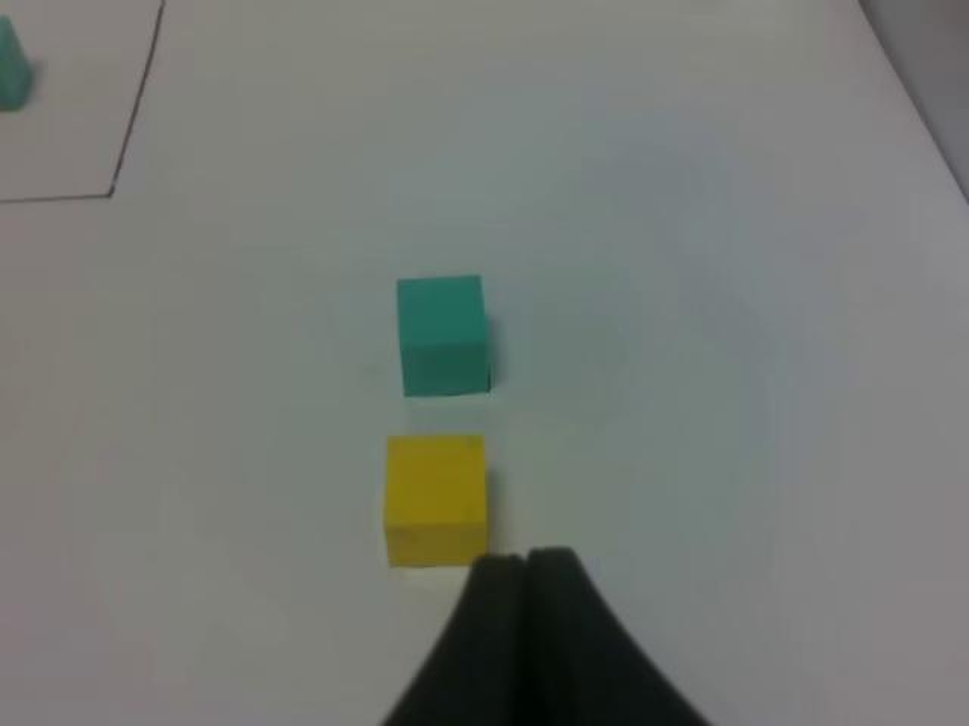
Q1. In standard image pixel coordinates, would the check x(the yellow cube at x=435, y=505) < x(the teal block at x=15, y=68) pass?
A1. no

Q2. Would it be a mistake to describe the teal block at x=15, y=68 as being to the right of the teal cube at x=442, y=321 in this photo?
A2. yes

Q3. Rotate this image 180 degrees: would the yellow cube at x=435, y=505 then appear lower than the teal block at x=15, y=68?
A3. no

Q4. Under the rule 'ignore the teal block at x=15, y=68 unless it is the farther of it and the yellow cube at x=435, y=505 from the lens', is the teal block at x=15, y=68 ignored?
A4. no

